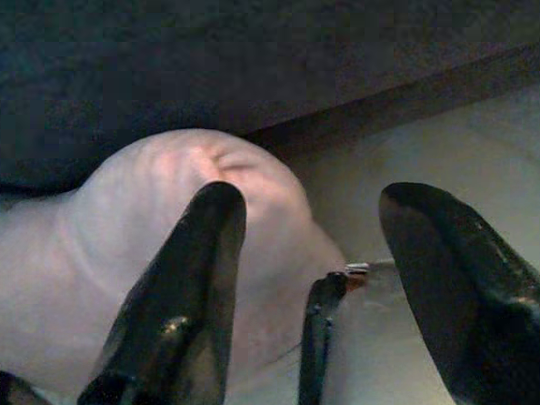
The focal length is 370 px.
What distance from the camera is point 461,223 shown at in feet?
0.229

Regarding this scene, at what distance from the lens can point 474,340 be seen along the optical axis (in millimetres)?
61

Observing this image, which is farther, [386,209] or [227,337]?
[386,209]

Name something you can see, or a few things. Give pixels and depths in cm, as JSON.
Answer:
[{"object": "pillow", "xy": [104, 248], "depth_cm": 19.0}]

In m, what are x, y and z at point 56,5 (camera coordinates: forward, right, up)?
(0.126, -0.074, 0.068)

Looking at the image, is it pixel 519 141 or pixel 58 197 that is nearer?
pixel 58 197

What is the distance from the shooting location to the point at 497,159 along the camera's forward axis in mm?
439

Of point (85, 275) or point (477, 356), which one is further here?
point (85, 275)

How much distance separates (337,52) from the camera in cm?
16.2

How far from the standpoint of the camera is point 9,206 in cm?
23.6

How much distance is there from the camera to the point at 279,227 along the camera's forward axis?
0.641ft

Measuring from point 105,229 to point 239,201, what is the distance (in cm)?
11.7

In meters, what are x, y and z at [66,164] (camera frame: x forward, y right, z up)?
(0.211, -0.118, 0.022)

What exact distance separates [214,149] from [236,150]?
13 mm

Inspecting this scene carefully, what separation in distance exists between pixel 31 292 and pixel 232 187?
0.181 meters

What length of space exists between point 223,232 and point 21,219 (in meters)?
0.204

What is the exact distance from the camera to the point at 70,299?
0.212 m

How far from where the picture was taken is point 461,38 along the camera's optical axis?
0.168 m
